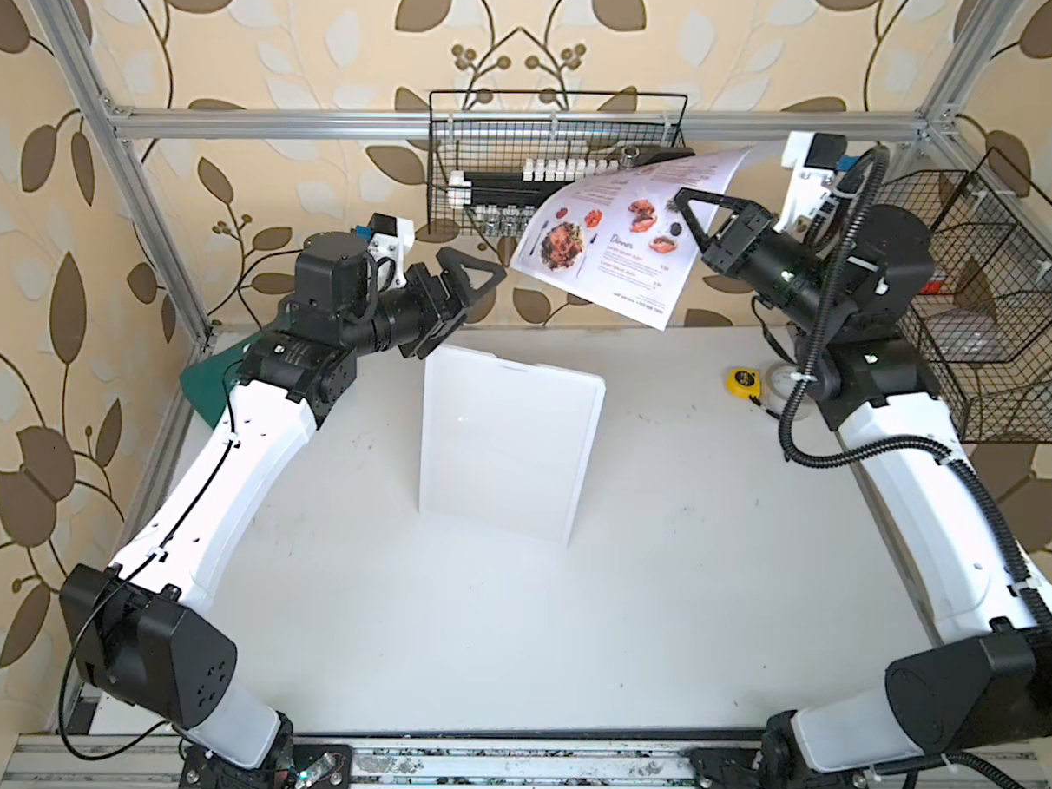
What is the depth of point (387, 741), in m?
0.788
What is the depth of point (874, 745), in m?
0.549
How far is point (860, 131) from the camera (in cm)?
92.5
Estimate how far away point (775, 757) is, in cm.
66.9
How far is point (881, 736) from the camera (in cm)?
53.8
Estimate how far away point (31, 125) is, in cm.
81.7
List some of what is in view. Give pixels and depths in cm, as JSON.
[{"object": "clear plastic container", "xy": [958, 338], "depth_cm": 73.9}]
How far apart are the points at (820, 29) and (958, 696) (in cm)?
81.5
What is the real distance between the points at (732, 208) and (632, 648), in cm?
58.0
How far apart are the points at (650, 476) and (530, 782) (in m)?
0.510
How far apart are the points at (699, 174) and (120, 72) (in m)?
0.801
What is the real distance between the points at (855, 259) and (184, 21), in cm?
86.2
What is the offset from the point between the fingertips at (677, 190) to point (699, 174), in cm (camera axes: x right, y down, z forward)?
2.2, -1.6, -0.1
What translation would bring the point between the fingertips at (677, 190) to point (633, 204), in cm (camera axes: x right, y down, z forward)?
-3.6, 0.4, 3.5
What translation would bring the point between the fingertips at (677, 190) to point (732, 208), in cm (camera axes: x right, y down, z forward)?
3.8, 3.0, -4.1
